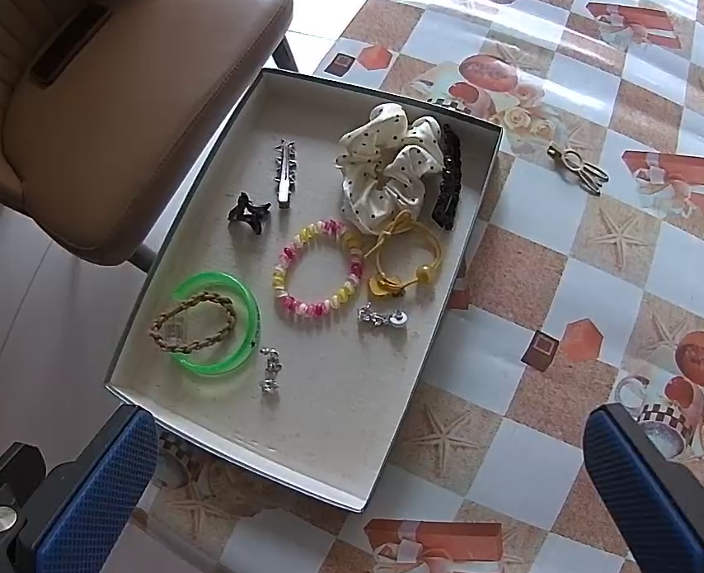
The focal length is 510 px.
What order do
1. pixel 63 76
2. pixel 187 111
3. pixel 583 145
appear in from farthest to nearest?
1. pixel 63 76
2. pixel 187 111
3. pixel 583 145

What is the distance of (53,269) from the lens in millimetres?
1080

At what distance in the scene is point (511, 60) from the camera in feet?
1.342

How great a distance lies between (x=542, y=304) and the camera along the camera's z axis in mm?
348

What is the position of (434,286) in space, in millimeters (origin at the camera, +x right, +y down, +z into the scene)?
(59, 0, 361)

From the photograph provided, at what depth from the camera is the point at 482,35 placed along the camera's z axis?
16.58 inches

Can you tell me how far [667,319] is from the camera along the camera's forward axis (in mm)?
328

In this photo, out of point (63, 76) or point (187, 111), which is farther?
point (63, 76)

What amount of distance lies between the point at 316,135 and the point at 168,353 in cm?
21.3

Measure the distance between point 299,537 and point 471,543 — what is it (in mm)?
118

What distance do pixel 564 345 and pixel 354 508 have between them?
182 mm

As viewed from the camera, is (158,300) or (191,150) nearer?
(158,300)

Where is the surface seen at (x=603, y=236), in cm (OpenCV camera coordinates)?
(19.3, -3.7, 35.4)

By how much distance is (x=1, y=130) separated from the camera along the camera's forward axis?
664mm

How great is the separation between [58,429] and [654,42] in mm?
1249

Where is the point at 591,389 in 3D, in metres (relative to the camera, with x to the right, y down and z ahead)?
(0.168, 0.074, 0.325)

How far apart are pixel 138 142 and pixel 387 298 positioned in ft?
1.390

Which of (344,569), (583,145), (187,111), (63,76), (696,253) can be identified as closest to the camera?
(344,569)

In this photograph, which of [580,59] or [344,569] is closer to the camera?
[344,569]

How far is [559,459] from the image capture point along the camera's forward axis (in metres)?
0.315

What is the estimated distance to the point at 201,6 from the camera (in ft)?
2.139

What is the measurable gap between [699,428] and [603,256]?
15.3 cm

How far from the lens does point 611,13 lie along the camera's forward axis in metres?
0.406
